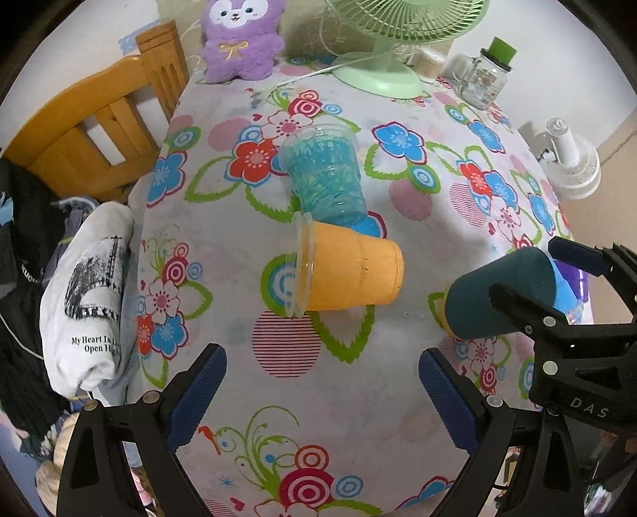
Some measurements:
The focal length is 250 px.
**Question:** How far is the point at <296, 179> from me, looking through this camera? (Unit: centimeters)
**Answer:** 19.6cm

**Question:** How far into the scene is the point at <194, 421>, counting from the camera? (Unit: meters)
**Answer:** 0.072m

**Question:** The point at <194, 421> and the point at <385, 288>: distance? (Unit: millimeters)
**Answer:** 147mm

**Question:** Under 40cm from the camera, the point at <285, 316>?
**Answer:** Yes

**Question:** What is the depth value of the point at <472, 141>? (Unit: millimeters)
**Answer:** 308mm

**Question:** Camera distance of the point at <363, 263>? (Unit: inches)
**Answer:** 6.4in

